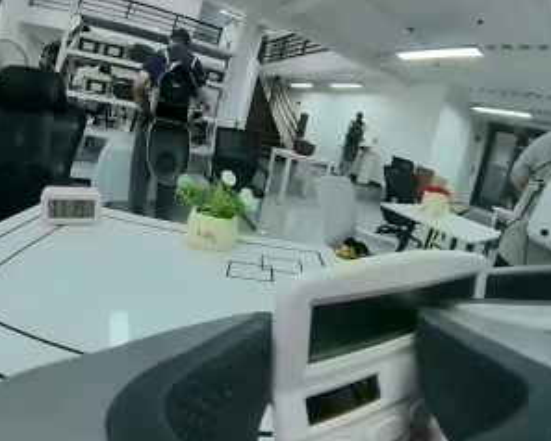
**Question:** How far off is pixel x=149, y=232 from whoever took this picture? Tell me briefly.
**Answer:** 0.69 meters, roughly.

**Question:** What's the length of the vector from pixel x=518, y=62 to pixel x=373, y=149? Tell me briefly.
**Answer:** Estimated: 2.82 meters.

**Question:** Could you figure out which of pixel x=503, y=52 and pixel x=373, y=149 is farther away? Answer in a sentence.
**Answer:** The farther one is pixel x=373, y=149.

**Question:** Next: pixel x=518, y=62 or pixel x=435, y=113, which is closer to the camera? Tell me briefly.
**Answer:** Going with pixel x=518, y=62.

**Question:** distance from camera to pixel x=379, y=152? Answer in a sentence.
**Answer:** That's 4.69 meters.

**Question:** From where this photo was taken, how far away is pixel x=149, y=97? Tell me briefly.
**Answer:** Roughly 1.86 meters from the viewpoint.

